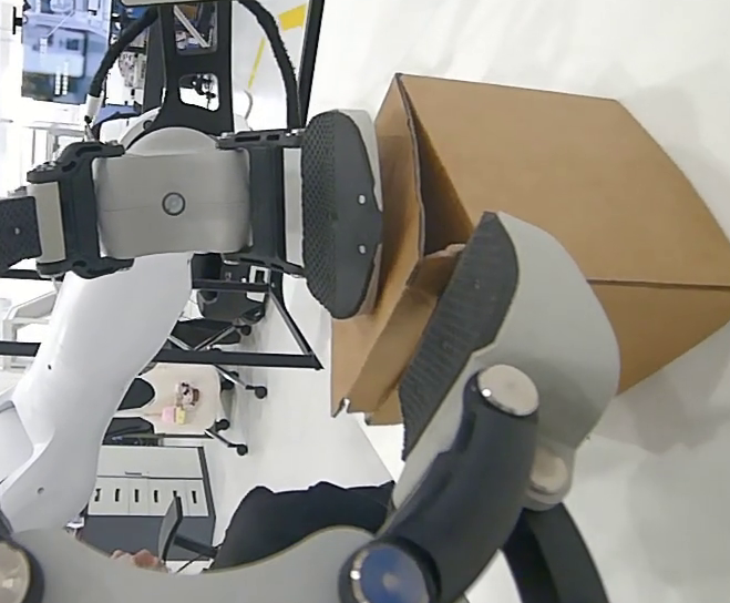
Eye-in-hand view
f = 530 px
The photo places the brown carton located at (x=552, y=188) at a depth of 16.1 centimetres.
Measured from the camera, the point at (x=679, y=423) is 19.2 centimetres away.
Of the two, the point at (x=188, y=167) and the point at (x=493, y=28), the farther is the point at (x=493, y=28).
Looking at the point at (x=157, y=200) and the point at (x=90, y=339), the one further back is the point at (x=90, y=339).
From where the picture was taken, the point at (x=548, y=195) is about 15.9 centimetres away.
